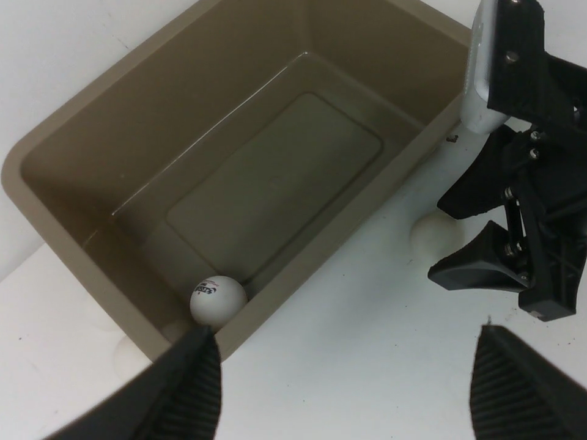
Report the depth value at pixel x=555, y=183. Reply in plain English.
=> Seen from the camera, pixel x=555, y=183 lies at a depth of 25.8 cm.
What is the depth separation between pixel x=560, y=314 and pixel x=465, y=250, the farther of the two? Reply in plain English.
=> The depth of pixel x=465, y=250 minus the depth of pixel x=560, y=314 comes out to 5.4 cm.
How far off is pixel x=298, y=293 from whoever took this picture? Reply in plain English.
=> Judging by eye, pixel x=298, y=293 is 41.8 cm from the camera.
